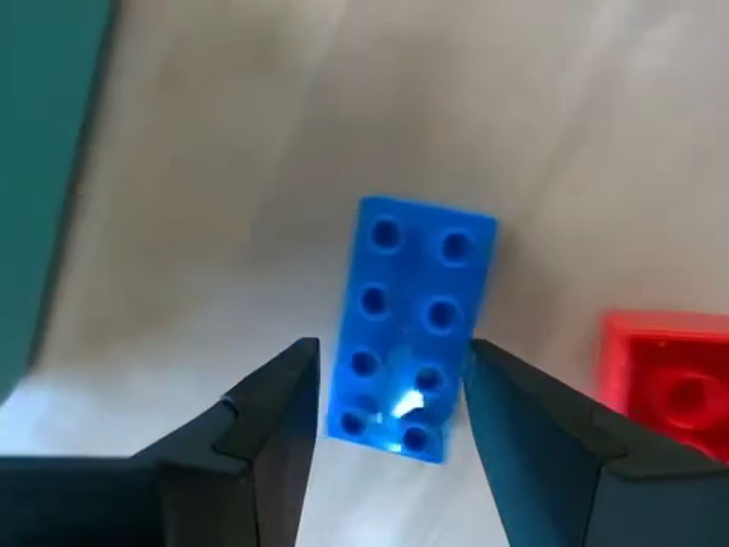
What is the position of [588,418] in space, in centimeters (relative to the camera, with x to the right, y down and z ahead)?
(3.2, 2.1, 7.0)

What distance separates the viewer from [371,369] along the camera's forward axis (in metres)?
0.116

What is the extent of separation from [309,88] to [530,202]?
0.066 m

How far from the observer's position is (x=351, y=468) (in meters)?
0.151

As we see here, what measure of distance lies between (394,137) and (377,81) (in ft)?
0.050

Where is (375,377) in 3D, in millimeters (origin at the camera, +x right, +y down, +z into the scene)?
(3, 24, 115)

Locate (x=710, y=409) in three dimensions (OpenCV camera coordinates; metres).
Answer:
(0.077, 0.030, 0.110)

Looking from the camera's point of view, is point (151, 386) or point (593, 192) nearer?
point (593, 192)

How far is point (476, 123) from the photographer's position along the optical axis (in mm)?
127

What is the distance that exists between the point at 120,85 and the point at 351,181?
75 millimetres

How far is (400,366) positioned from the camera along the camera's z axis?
0.114 meters

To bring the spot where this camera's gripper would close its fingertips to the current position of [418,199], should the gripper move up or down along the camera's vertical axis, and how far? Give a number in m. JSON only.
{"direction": "up", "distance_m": 0.040}

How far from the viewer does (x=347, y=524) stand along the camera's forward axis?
6.08 inches

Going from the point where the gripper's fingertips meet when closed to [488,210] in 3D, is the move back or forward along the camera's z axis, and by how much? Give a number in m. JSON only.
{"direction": "forward", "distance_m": 0.021}

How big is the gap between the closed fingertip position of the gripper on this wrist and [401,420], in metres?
0.016

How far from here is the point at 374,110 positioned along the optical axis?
13.1 centimetres

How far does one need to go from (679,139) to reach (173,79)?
13.4cm

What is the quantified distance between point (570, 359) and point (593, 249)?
3.0 cm

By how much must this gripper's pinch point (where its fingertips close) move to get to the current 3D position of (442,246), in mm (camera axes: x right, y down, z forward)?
(9, -26, 1)

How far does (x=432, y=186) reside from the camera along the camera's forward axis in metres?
0.132

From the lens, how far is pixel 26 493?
0.113 feet

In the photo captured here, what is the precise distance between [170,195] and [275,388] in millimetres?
91

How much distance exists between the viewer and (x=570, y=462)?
0.220ft

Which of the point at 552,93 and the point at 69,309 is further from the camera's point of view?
the point at 69,309
